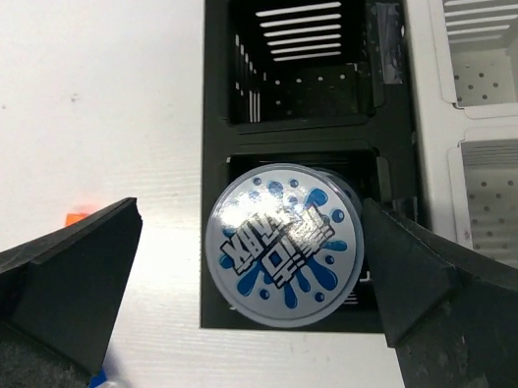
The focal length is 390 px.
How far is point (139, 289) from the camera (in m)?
0.330
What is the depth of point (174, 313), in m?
0.320
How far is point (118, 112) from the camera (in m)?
0.366
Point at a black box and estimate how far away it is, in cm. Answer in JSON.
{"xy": [324, 103], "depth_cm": 30.4}
